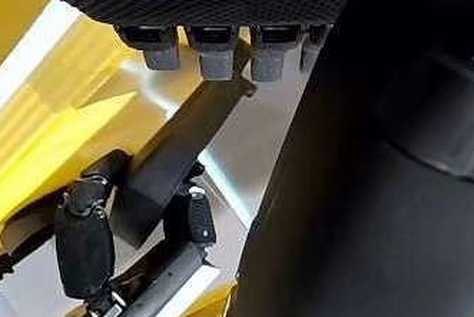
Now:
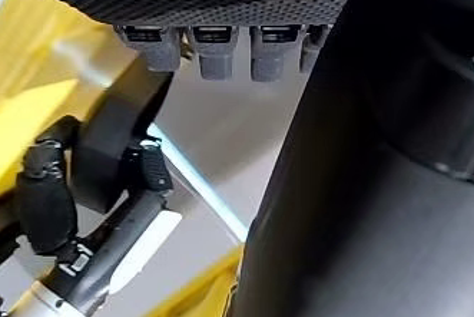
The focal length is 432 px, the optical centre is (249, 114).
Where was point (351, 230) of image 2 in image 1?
on the gripper
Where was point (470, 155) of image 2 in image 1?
on the gripper
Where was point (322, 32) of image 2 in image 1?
on the gripper
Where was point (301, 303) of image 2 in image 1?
on the gripper
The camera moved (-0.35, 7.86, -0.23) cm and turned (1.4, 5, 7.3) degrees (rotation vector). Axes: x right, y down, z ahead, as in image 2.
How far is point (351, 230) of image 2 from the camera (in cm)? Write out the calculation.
Match in image 1: it moves with the camera, so can't triangulate
Estimated depth ~ 6.2 cm
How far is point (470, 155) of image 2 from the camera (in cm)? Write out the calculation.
Match in image 1: it moves with the camera, so can't triangulate
Estimated depth ~ 5.4 cm
